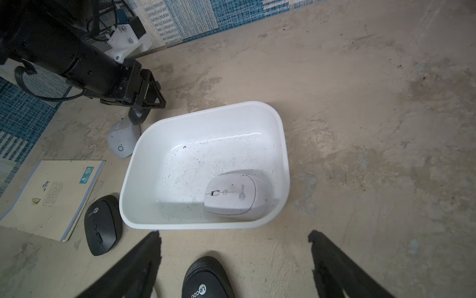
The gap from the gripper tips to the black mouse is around 31.2cm.
